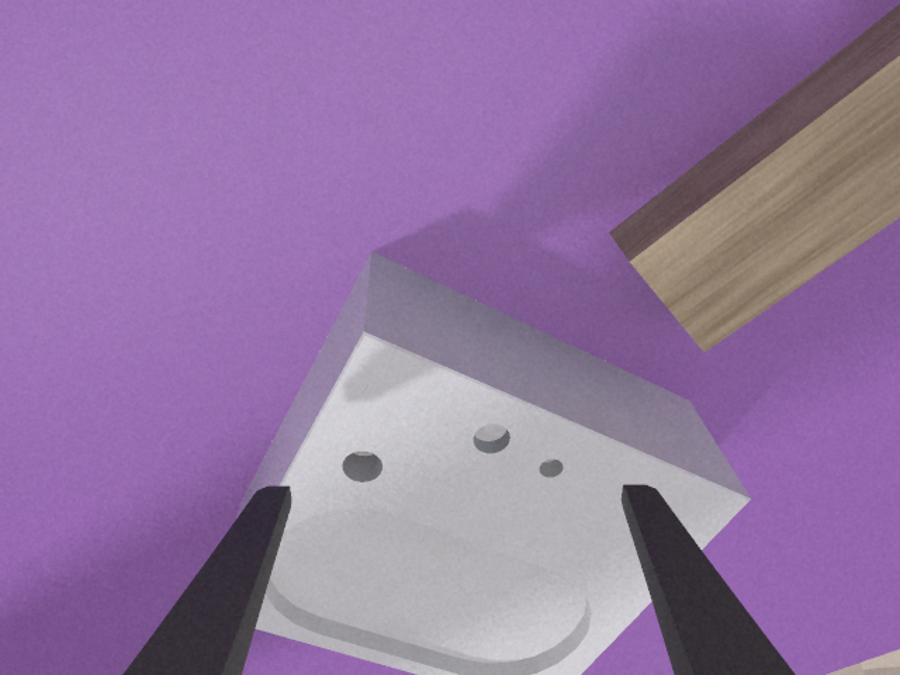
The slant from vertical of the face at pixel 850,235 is 90°.
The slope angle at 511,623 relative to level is 0°.
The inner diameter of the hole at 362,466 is 0.9 cm.
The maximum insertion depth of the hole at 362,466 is 0.9 cm.
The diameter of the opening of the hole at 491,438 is 0.8 cm.
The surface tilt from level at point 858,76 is 89°.
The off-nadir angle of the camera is 30°.
